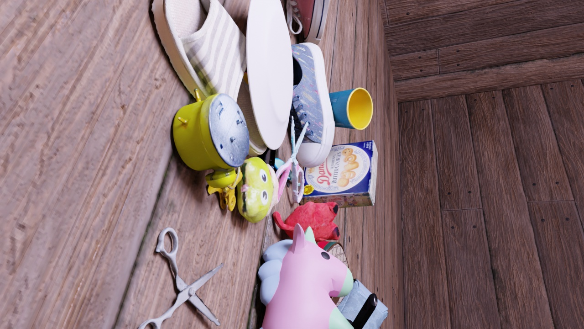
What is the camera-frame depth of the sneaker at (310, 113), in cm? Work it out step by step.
Edge pixels: (303, 43), (318, 165)
Physical size across the view: about 22.8 cm
Size in pixels = sqrt((318 - 303)^2 + (165 - 43)^2) = 123 px
Focal length: about 420 px
Depth = focal length * physical size / size in pixels = 420 * 22.8 / 123 = 77.9 cm
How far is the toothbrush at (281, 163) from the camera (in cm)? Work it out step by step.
Edge pixels: (274, 161), (300, 184)
Physical size across the view: about 6.3 cm
Size in pixels = sqrt((300 - 274)^2 + (184 - 161)^2) = 35 px
Depth = focal length * physical size / size in pixels = 420 * 6.3 / 35 = 75.6 cm
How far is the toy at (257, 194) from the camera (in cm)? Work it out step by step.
Edge pixels: (256, 157), (256, 222)
Physical size across the view: about 9.3 cm
Size in pixels = 222 - 157 = 65 px
Depth = focal length * physical size / size in pixels = 420 * 9.3 / 65 = 60.1 cm
